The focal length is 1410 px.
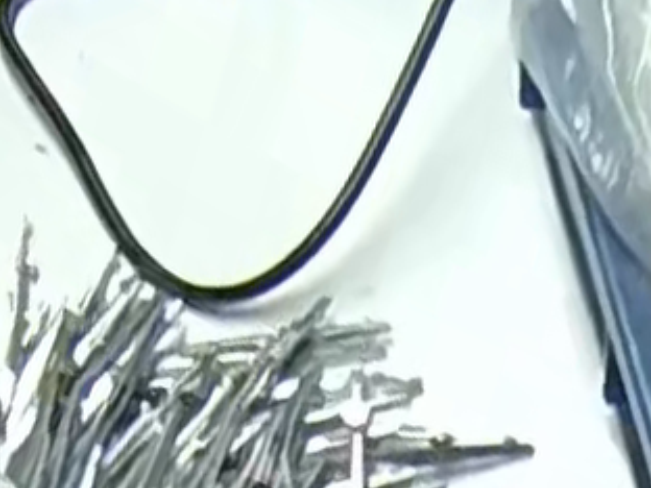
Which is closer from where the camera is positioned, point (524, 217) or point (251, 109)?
point (524, 217)

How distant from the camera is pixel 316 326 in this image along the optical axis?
47.2cm

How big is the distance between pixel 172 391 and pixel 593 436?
5.38 inches

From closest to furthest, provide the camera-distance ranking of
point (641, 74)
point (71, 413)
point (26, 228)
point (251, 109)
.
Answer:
point (641, 74) < point (71, 413) < point (26, 228) < point (251, 109)

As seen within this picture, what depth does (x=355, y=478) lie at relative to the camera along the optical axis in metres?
0.416

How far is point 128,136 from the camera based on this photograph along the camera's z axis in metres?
0.575

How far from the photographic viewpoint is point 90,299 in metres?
0.495

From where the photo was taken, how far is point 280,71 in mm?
646

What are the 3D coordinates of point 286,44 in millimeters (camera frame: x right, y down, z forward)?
(-18, -92, 659)

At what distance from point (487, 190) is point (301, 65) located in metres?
0.143

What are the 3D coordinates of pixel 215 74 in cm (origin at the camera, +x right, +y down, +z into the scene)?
(-4.9, -7.6, 63.3)

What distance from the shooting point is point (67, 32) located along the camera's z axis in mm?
614

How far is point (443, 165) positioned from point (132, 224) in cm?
12.4

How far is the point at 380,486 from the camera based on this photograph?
421 millimetres

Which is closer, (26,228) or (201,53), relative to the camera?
(26,228)

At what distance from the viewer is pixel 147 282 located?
496 mm

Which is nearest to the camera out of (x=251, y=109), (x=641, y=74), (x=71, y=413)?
(x=641, y=74)

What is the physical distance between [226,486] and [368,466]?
0.045 metres

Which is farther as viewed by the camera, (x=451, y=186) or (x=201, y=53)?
(x=201, y=53)

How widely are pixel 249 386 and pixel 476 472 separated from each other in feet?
0.250

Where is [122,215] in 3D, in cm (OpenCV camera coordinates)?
(-7.5, -1.0, 52.1)

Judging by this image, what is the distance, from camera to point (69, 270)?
1.661 feet

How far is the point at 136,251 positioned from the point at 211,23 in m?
0.178
